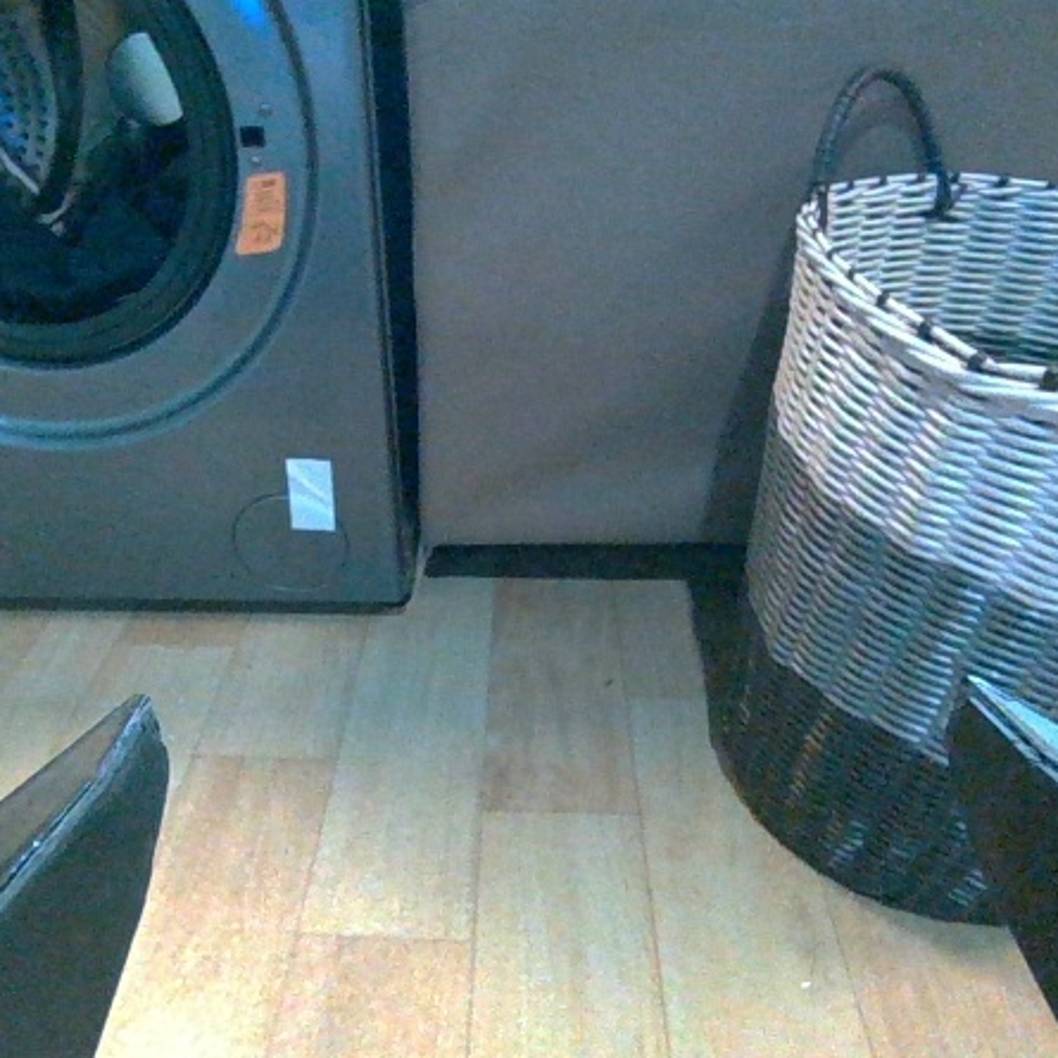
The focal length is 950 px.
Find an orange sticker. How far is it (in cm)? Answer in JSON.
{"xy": [260, 236], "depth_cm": 74.9}
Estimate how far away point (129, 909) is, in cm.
9.1
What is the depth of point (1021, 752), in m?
0.087
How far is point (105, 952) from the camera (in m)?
0.087
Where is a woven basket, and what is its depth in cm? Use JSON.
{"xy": [985, 505], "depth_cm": 50.2}
